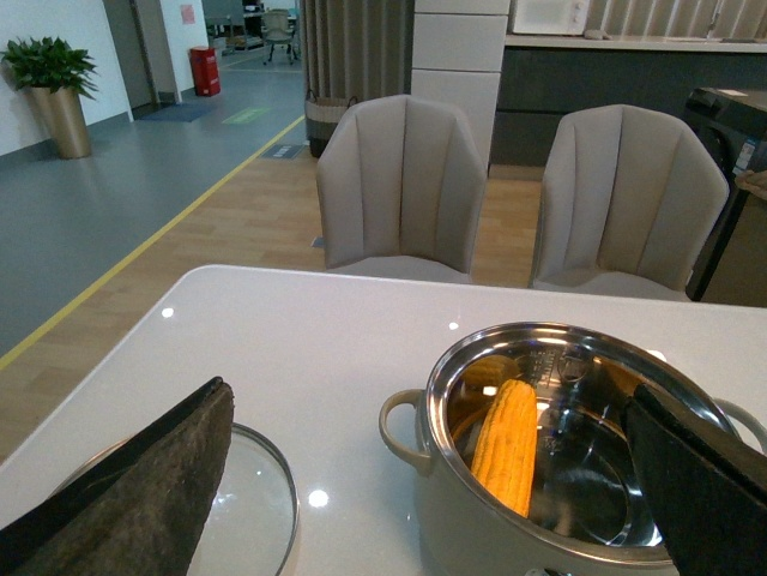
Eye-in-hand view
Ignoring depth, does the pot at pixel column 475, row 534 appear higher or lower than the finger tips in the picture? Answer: Lower
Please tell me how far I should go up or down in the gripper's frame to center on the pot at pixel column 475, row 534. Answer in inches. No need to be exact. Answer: Down by 10 in
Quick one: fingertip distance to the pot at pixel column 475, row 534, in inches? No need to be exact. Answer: Around 11 in
